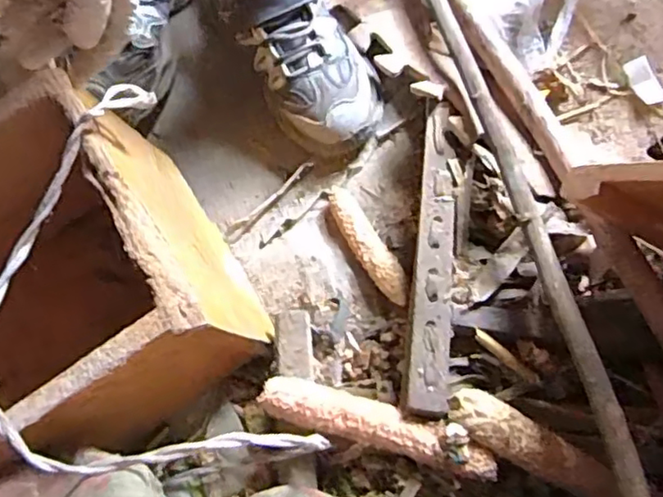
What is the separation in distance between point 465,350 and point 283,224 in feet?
0.73

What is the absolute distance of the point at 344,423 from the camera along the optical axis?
1.500 feet

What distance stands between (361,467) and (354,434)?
0.04m

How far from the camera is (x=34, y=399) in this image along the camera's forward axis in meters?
0.40

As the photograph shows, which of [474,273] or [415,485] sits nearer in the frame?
[415,485]

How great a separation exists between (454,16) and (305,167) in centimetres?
20.4

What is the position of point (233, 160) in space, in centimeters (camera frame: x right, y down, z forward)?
(-10.1, -9.2, 66.1)

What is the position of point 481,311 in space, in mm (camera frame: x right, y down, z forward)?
(118, 50, 488)

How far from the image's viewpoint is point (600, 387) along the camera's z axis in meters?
0.39

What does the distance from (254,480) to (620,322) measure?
0.32m

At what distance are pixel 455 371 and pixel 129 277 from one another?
0.32 m

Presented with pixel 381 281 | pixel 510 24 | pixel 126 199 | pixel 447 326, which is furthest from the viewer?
pixel 510 24

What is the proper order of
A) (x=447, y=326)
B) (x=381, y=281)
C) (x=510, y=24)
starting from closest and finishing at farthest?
1. (x=447, y=326)
2. (x=381, y=281)
3. (x=510, y=24)

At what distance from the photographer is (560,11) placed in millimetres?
600

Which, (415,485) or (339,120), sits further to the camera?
(339,120)

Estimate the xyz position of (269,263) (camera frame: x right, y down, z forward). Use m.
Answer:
(-0.059, 0.014, 0.600)

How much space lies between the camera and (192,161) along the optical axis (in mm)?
665

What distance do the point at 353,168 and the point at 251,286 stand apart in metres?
0.16

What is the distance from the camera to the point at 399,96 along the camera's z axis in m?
0.63

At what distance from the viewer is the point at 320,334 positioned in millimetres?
538

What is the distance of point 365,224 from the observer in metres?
0.59

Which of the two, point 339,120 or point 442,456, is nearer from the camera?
point 442,456

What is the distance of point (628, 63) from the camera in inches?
23.09
